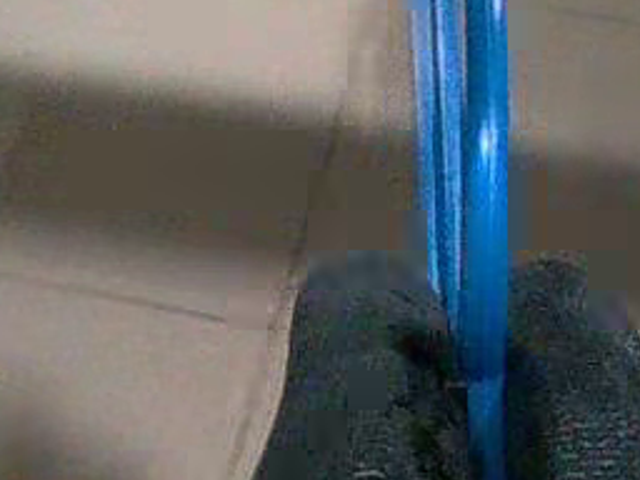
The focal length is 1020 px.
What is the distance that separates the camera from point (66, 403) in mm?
931

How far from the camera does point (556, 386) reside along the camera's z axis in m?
0.07

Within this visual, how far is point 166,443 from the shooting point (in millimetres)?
906

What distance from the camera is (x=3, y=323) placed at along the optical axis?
98.3 centimetres

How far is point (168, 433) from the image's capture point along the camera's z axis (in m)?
0.91

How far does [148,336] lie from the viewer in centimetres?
96.8

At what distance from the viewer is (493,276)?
0.239 feet
